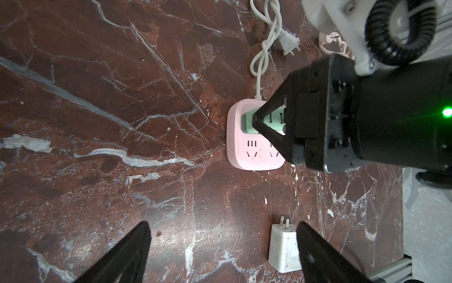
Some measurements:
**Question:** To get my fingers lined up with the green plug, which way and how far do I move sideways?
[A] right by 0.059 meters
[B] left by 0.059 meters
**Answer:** [A] right by 0.059 meters

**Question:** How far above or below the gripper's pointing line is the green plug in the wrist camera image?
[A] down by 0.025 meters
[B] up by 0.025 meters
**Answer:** [B] up by 0.025 meters

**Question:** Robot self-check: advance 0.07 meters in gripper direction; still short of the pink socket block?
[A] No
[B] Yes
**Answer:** [B] Yes

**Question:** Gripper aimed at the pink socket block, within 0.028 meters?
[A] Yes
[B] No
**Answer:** [B] No

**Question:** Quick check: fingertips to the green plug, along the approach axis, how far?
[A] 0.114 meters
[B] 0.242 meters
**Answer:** [A] 0.114 meters

